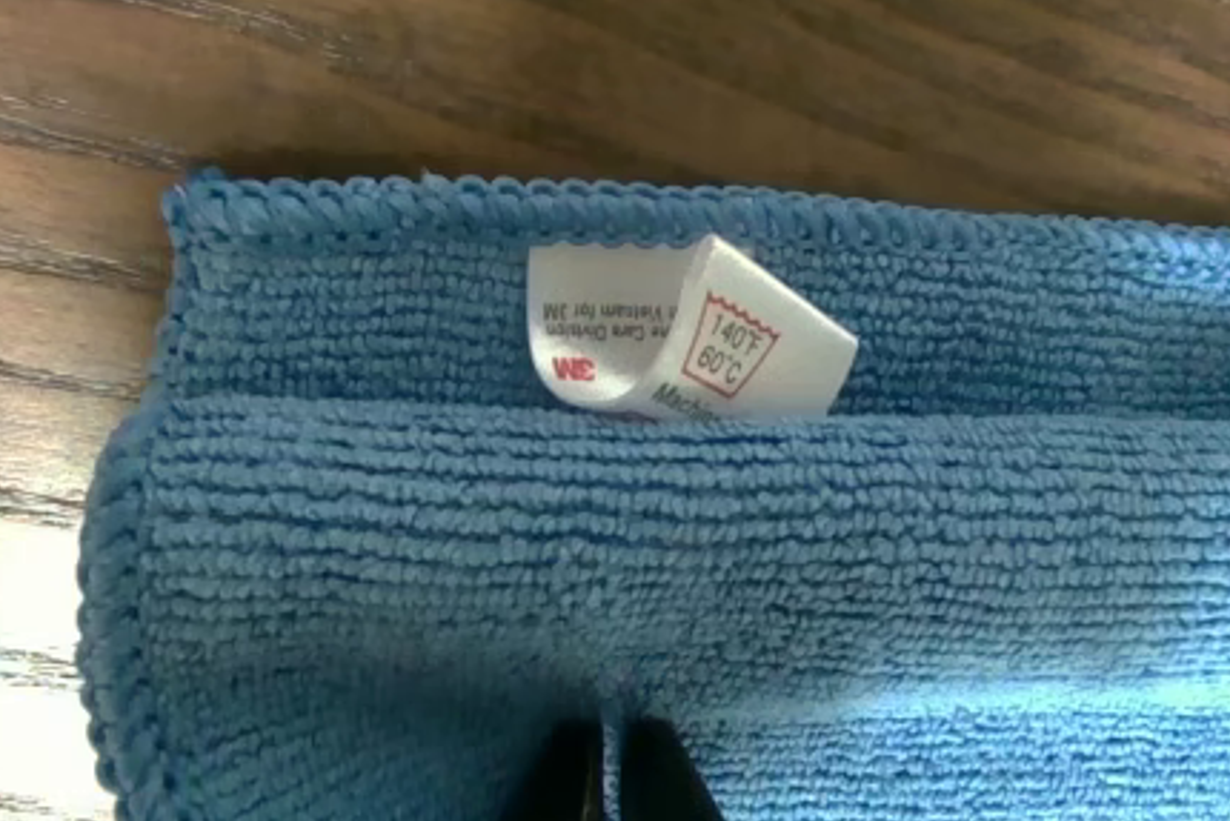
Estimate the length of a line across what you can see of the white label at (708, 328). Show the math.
True size ≈ 2.8 cm
Endpoints: (529, 337), (835, 323)
Size in the image = √((835 − 529)² + (337 − 323)²) = 306 px
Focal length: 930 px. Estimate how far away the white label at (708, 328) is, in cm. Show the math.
Distance from the camera = focal length × true size / size in the image = 930 × 2.8 / 306 = 8.5 cm
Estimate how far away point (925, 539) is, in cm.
7.8
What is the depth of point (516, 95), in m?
0.080
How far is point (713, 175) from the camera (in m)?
0.086
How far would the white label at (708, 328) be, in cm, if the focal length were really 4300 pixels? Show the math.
Distance from the camera = focal length × true size / size in the image = 4300 × 2.8 / 306 = 39.3 cm
